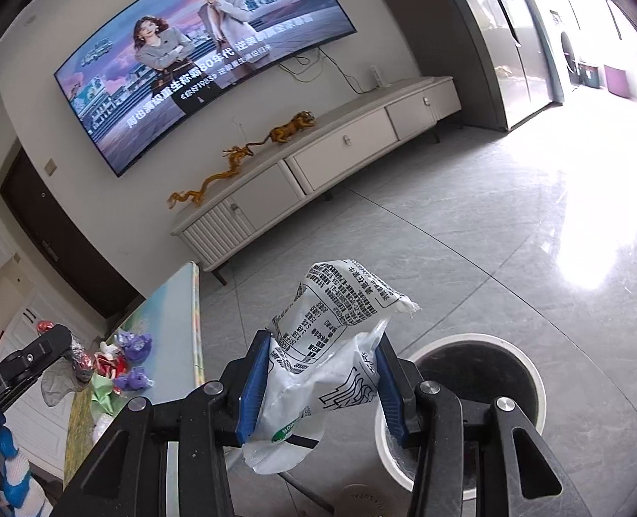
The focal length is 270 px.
Question: More than 2.2 feet between the camera and the point at (360, 82)?
Answer: Yes

Question: More than 0.7 feet between the camera and the round white-rimmed trash bin at (480, 379)?
Answer: Yes

Question: More than 1 foot between the camera and the grey tiled floor at (475, 229)?
Answer: Yes

Question: More than 0.24 feet between the camera and the white printed plastic bag at (325, 358)?
Answer: Yes

Question: More than 3 feet between the camera and the point at (357, 142)?
Answer: Yes

